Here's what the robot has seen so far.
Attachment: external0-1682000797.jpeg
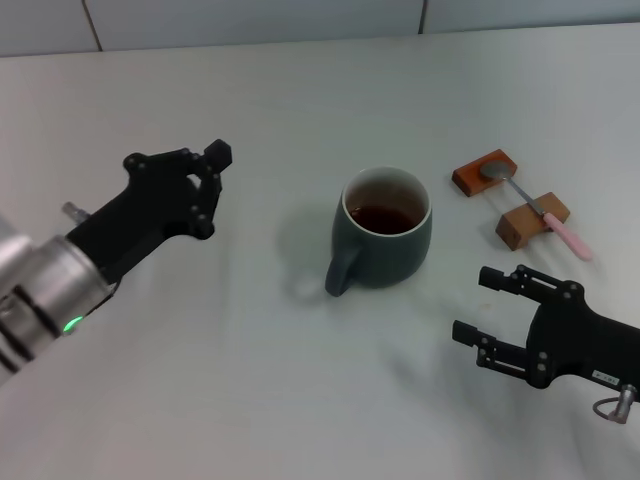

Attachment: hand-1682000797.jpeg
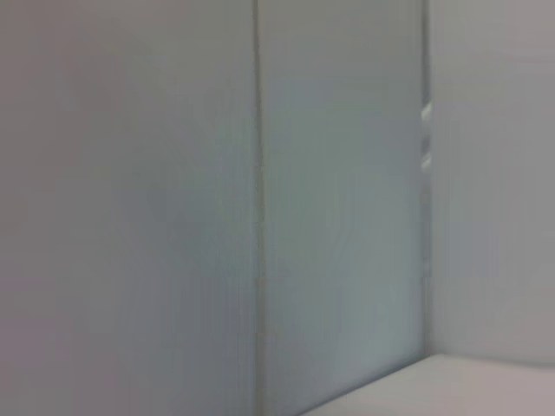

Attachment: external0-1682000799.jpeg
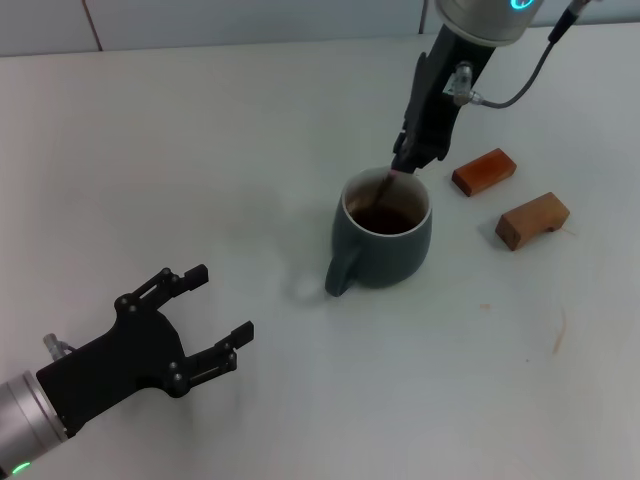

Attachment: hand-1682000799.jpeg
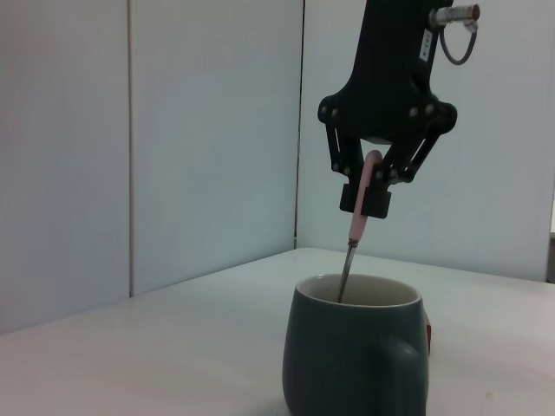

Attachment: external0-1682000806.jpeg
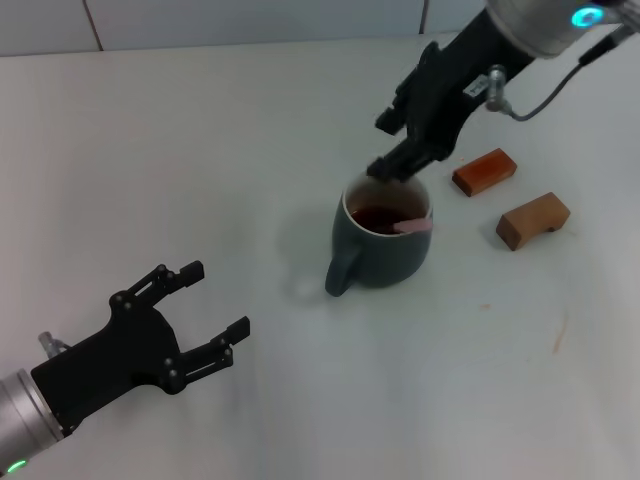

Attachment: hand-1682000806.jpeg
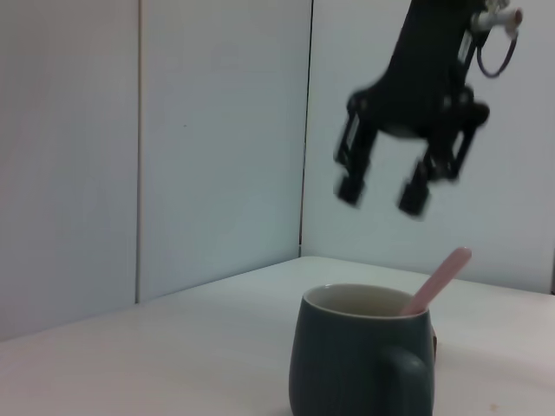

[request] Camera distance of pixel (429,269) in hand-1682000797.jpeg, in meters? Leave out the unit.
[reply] 0.842
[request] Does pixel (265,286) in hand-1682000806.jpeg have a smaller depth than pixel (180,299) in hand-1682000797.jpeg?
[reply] No
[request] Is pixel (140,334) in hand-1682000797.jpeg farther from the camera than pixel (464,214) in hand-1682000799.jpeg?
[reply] No
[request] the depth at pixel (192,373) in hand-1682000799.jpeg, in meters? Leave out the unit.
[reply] 0.415
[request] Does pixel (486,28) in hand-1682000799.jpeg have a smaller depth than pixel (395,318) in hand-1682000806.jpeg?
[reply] No
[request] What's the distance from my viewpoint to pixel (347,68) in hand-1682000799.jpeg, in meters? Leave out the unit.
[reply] 0.887
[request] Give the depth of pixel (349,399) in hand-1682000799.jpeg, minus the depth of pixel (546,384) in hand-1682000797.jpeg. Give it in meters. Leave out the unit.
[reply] -0.364
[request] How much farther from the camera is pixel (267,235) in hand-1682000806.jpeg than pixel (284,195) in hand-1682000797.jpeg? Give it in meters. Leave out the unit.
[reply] 0.281
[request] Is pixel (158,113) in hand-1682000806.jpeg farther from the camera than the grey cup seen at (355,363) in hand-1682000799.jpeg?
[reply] Yes
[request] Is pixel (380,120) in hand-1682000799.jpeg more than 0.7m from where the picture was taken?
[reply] No
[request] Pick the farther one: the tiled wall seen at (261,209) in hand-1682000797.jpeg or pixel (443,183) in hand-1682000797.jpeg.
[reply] pixel (443,183) in hand-1682000797.jpeg
